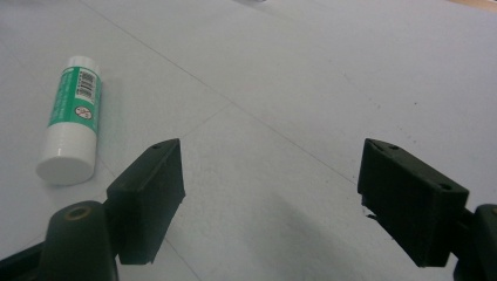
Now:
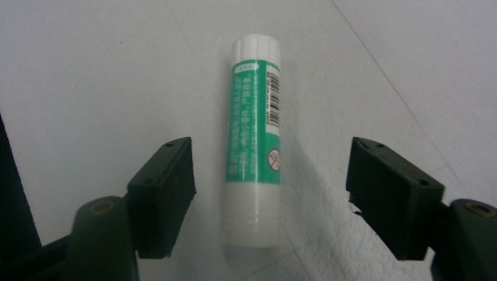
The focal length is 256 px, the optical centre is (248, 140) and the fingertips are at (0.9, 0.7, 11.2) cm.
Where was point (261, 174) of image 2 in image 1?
[67, 118]
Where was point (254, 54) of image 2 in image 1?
[72, 64]
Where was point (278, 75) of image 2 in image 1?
[93, 75]
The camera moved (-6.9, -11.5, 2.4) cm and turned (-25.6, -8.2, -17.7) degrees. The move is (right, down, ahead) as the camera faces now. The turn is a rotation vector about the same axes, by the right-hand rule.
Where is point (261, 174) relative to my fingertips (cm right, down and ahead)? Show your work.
Match in image 1: (67, 118)
Lens distortion: small
With the camera's turn undone = (67, 118) rotated by (25.6, 8.2, 17.7) degrees = (123, -60)
Shift in y = -60 − 174 = -234 px
Pixels from centre = -60 − 140 = -200 px
Depth = (focal length × move down − pixels from centre × move ahead) ÷ shift = (256 × (-11.5) − (-200) × 2.4) ÷ (-234) = (-2944 − (-480)) ÷ (-234) = -2464 ÷ (-234) = 10.5 cm
Right of the camera = (x − centre x) × depth ÷ focal length = (261 − 248) × 10.5 ÷ 256 = 0.5 cm
Down from the camera = (y − centre y) × depth ÷ focal length = (174 − 140) × 10.5 ÷ 256 = 1.4 cm
Offset = (right, down, depth) − fingertips = (0.5, 1.4, 10.5) − (0.9, 0.7, 11.2) = (-0.4, 0.7, -0.7) cm
Between the fingers? yes
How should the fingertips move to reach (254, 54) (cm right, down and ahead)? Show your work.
Match in image 1: (72, 64)
Lens distortion: small
With the camera's turn undone = (72, 64) rotated by (25.6, 8.2, 17.7) degrees = (131, -139)
Shift in y = -139 − 54 = -193 px
Pixels from centre = -139 − 140 = -279 px
Depth = (focal length × move down − pixels from centre × move ahead) ÷ shift = (256 × (-11.5) − (-279) × 2.4) ÷ (-193) = (-2944 − (-669.6)) ÷ (-193) = -2274.4 ÷ (-193) = 11.8 cm
Right of the camera = (x − centre x) × depth ÷ focal length = (254 − 248) × 11.8 ÷ 256 = 0.3 cm
Down from the camera = (y − centre y) × depth ÷ focal length = (54 − 140) × 11.8 ÷ 256 = -4.0 cm
Offset = (right, down, depth) − fingertips = (0.3, -4.0, 11.8) − (0.9, 0.7, 11.2) = (-0.6, -4.7, 0.6) cm
Between the fingers? no
